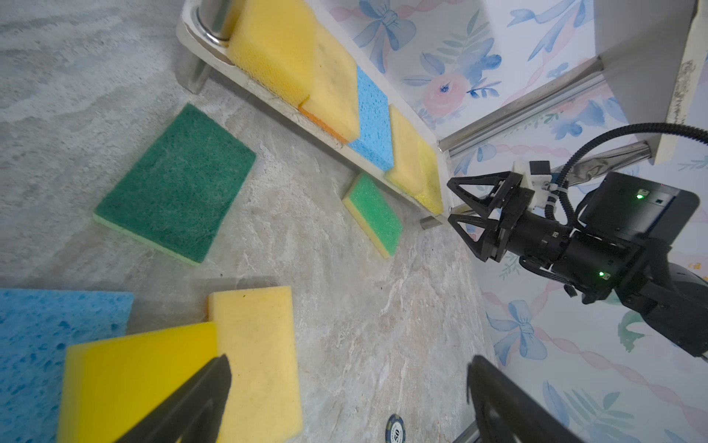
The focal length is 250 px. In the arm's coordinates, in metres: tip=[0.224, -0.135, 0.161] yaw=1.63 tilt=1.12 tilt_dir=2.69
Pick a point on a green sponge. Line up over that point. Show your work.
Green sponge: pixel (168, 203)
Going straight down, the gripper lands at: (204, 363)
Error right in the image ≈ -0.054 m
Error up in the image ≈ 0.101 m
Image right, in the arm's axes = (cos(yaw), sin(yaw)) = (cos(1.63), sin(1.63)) = (-0.059, 0.998)
Image up, in the arm's axes = (-sin(yaw), cos(yaw)) = (-0.998, -0.059)
Move = error right * image right + error up * image up = -0.054 * (-0.059, 0.998) + 0.101 * (-0.998, -0.059) = (-0.098, -0.060) m
Target = tip + move = (0.224, -0.135) + (-0.098, -0.060) = (0.126, -0.195) m
Distance to move = sqrt((-0.098)^2 + (-0.060)^2) = 0.115 m
Already lined up (within 0.02 m)? 0.115 >= 0.02, so no
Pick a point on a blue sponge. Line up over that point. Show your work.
Blue sponge: pixel (372, 145)
Going straight down, the gripper lands at: (204, 363)
Error right in the image ≈ 0.115 m
Error up in the image ≈ 0.222 m
Image right, in the arm's axes = (cos(yaw), sin(yaw)) = (cos(1.63), sin(1.63)) = (-0.059, 0.998)
Image up, in the arm's axes = (-sin(yaw), cos(yaw)) = (-0.998, -0.059)
Move = error right * image right + error up * image up = 0.115 * (-0.059, 0.998) + 0.222 * (-0.998, -0.059) = (-0.228, 0.102) m
Target = tip + move = (0.224, -0.135) + (-0.228, 0.102) = (-0.004, -0.033) m
Distance to move = sqrt((-0.228)^2 + 0.102^2) = 0.250 m
Already lined up (within 0.02 m)? 0.250 >= 0.02, so no
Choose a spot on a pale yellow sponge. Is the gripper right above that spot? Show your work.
Pale yellow sponge: pixel (271, 43)
Going straight down, the gripper lands at: (204, 363)
Error right in the image ≈ -0.030 m, ignoring height (the point only appears right of the landing spot because of the viewpoint)
Error up in the image ≈ 0.221 m
Image right, in the arm's axes = (cos(yaw), sin(yaw)) = (cos(1.63), sin(1.63)) = (-0.059, 0.998)
Image up, in the arm's axes = (-sin(yaw), cos(yaw)) = (-0.998, -0.059)
Move = error right * image right + error up * image up = -0.030 * (-0.059, 0.998) + 0.221 * (-0.998, -0.059) = (-0.219, -0.043) m
Target = tip + move = (0.224, -0.135) + (-0.219, -0.043) = (0.005, -0.178) m
Distance to move = sqrt((-0.219)^2 + (-0.043)^2) = 0.223 m
Lined up (within 0.02 m)? 0.223 >= 0.02, so no
